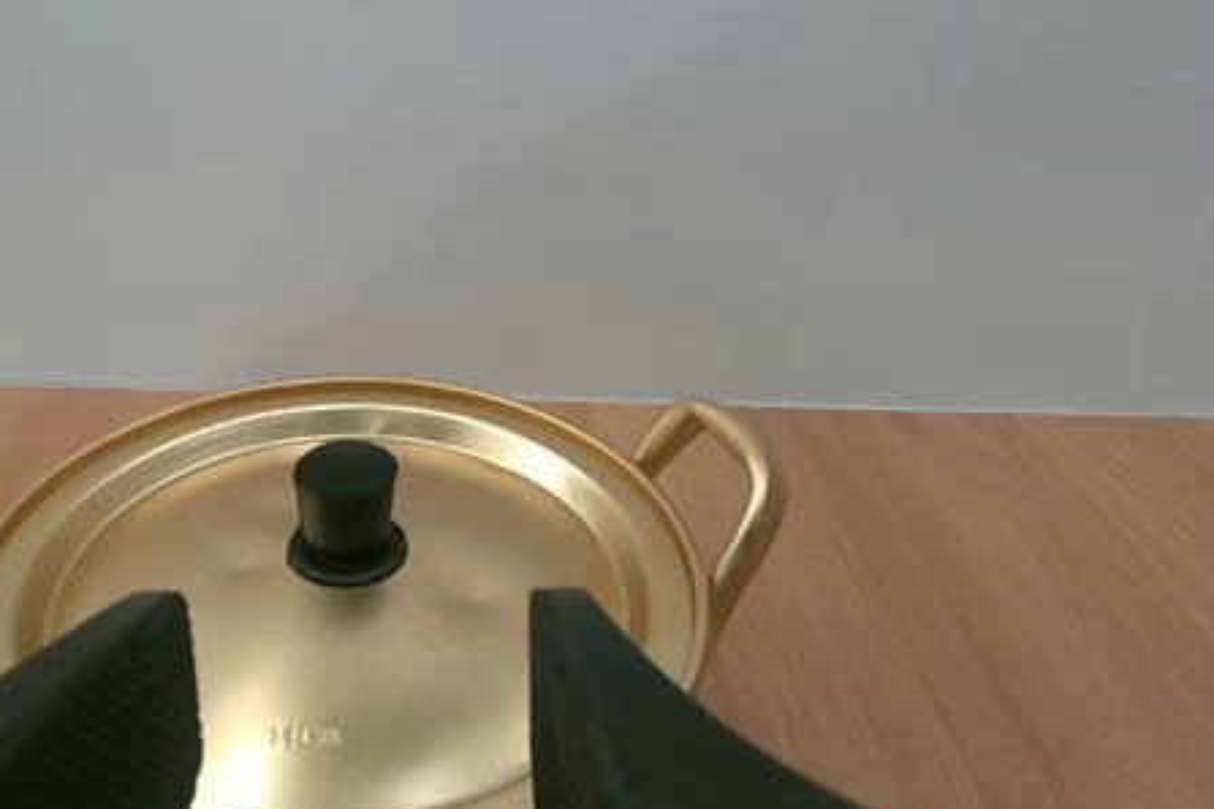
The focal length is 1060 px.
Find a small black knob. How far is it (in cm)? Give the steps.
Pixel: (346, 511)
Endpoints: (344, 584), (356, 441)
Size in pixels = sqrt((356 - 344)^2 + (584 - 441)^2) = 144 px
Actual size ≈ 3.2 cm
Distance = focal length * actual size / size in pixels = 1060 * 3.2 / 144 = 23.6 cm
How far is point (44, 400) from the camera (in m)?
0.440
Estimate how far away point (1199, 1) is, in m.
0.374
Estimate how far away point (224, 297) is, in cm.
43.1
